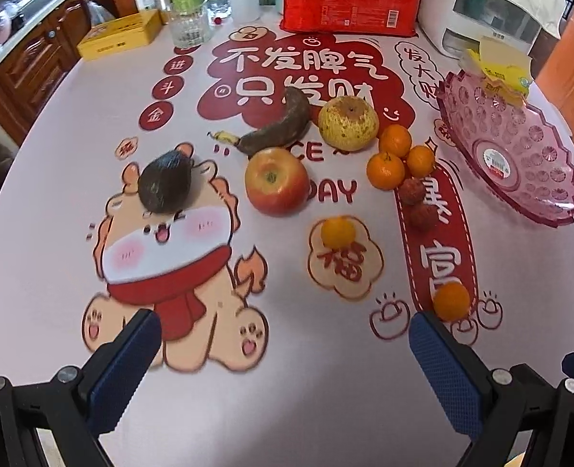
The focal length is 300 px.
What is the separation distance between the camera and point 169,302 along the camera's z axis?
0.277 m

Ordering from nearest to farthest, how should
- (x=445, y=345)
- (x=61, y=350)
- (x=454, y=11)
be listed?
(x=445, y=345) → (x=61, y=350) → (x=454, y=11)

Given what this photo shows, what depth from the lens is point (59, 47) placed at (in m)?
0.972

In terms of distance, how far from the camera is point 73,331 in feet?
0.839

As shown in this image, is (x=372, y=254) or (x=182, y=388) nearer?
(x=182, y=388)

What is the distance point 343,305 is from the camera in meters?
0.281

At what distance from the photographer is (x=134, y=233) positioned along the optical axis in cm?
30.6

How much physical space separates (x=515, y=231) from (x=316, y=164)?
0.293 m

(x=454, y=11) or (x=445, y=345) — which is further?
(x=454, y=11)

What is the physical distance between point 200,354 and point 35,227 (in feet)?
0.994

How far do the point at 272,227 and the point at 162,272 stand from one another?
0.416 ft

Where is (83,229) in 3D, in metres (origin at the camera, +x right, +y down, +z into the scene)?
(-0.255, -0.004, 0.306)

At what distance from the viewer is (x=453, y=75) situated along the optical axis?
339 millimetres

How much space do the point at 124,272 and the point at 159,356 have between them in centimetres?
10.0

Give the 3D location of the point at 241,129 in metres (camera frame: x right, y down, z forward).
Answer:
(-0.059, -0.137, 0.369)

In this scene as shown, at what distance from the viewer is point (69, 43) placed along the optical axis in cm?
103.5

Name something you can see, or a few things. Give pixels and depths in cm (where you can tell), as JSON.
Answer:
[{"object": "yellow box", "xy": [120, 33], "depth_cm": 43.6}, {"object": "dark avocado", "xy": [164, 180], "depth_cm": 28.1}, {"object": "red apple", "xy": [277, 180], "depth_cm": 27.9}, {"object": "yellow pear", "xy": [349, 123], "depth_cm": 30.8}, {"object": "yellow packet", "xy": [501, 68], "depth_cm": 39.1}, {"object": "empty pink glass fruit bowl", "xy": [538, 187]}]

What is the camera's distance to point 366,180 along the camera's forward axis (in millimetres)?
340
